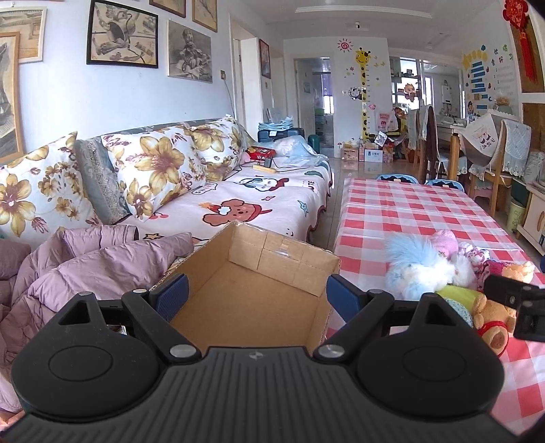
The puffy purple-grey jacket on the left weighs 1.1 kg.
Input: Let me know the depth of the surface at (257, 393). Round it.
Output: approx. 2in
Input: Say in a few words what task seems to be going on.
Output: Tidying up a living room
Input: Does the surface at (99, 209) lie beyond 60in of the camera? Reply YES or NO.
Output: NO
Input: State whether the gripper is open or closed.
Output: The gripper is open.
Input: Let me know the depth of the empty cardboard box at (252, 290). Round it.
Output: approx. 16in
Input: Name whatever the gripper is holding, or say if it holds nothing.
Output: Nothing
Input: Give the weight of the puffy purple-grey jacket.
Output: 1.1 kg
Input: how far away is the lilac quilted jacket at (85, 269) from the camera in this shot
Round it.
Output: approx. 15in
